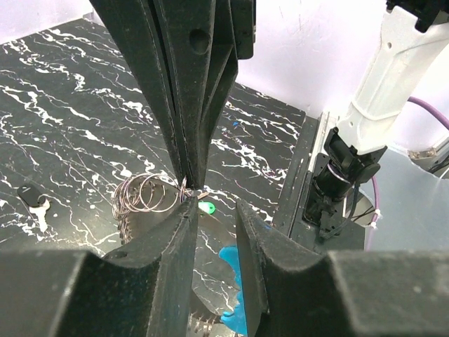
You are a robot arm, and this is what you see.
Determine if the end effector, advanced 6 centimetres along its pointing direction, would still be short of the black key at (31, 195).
yes
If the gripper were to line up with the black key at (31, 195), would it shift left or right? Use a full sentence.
To bring the tool in line with the black key at (31, 195), nudge it left.
